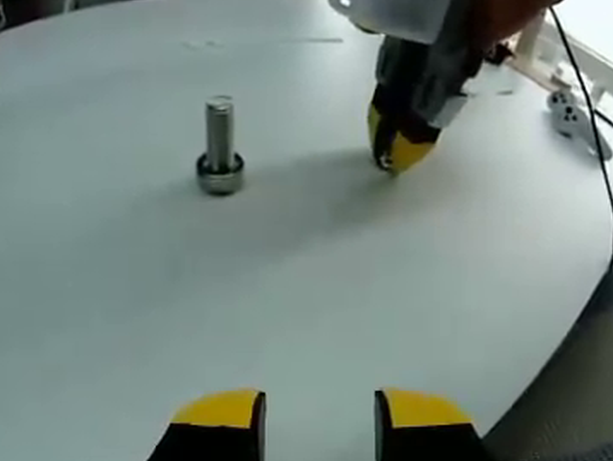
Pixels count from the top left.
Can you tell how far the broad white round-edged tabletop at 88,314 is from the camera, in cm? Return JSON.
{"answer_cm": 17.4}

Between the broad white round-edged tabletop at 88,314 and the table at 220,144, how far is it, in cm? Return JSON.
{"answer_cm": 13.9}

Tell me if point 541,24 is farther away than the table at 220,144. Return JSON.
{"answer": true}

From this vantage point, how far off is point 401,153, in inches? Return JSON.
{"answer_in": 11.0}

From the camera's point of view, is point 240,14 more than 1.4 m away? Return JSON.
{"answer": false}

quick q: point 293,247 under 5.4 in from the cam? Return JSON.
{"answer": false}

